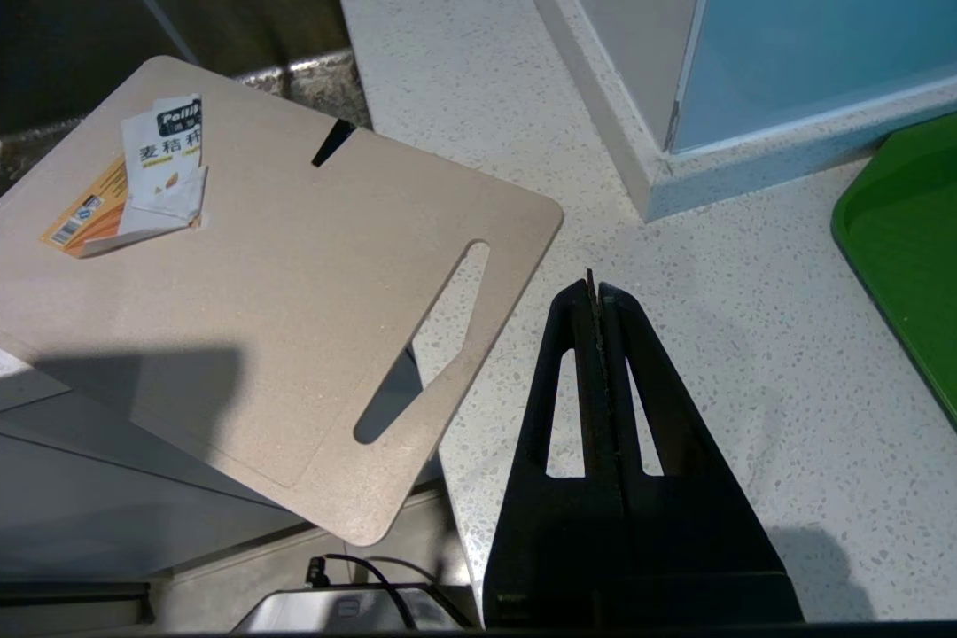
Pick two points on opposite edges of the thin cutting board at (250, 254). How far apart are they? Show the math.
Real size ≈ 24.8 cm
Opposite edges: (152, 431), (327, 116)
Size in pixels = √((327 − 152)² + (431 − 116)²) = 360 px
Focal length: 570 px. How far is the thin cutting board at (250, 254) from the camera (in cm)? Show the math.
Distance = focal length × real size / size in pixels = 570 × 24.8 / 360 = 39.3 cm
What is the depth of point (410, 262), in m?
0.37
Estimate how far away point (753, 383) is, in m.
0.33
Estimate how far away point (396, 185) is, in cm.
39.9
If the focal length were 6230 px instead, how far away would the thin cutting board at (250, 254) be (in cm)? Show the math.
Distance = focal length × real size / size in pixels = 6230 × 24.8 / 360 = 429.2 cm
